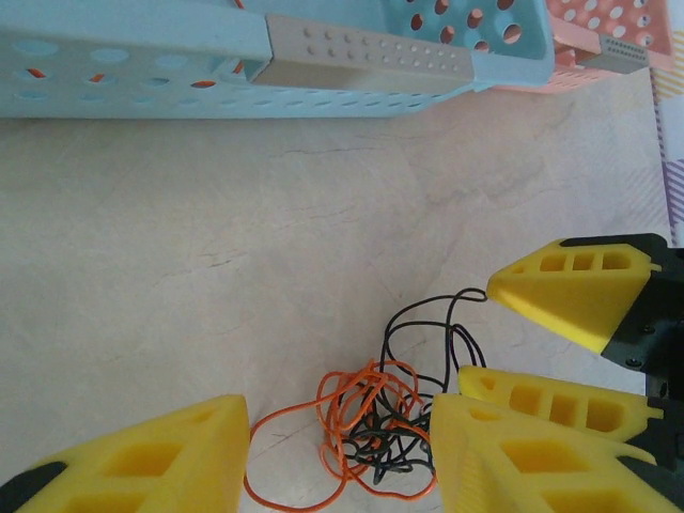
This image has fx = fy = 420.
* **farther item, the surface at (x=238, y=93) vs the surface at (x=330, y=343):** the surface at (x=330, y=343)
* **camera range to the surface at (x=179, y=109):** 0.15 metres
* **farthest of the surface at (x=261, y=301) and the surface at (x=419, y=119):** the surface at (x=419, y=119)
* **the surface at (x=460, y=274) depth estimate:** 0.26 metres
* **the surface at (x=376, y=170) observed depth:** 0.23 metres
